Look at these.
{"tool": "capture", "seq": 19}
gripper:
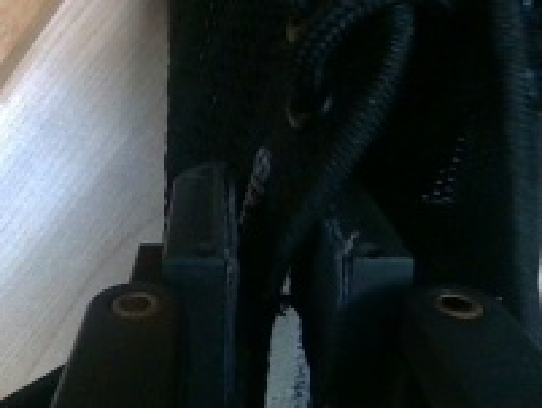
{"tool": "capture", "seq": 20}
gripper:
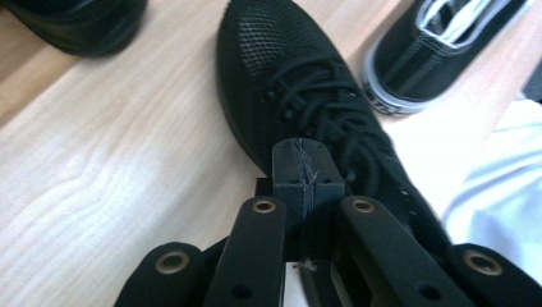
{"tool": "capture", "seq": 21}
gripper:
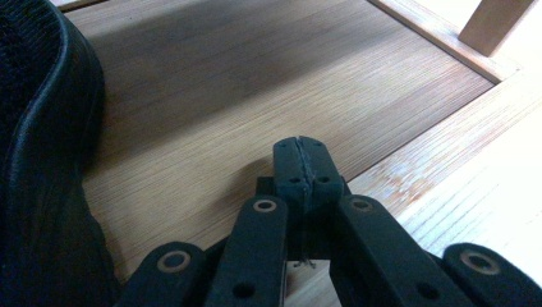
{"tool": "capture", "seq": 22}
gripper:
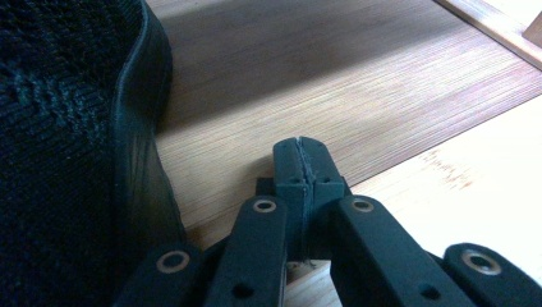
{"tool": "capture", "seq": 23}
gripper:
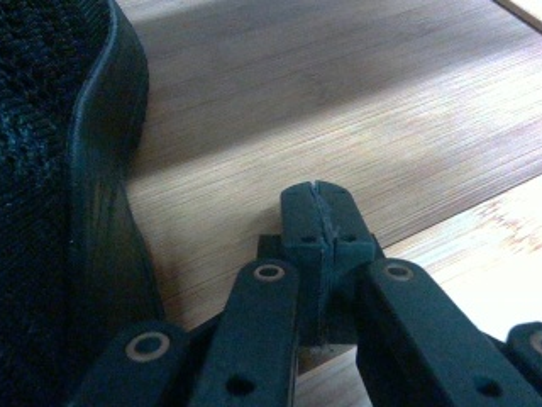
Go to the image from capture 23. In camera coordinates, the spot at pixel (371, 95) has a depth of 14.7 cm.
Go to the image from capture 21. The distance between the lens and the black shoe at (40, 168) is 7.8 cm.
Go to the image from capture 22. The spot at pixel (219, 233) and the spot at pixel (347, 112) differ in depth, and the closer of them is the spot at pixel (219, 233).
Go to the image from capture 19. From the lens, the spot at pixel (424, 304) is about 7.8 cm away.
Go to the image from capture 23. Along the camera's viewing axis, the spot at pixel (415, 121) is 13.9 cm out.
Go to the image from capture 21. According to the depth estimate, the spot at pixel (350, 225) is 6.4 cm from the camera.
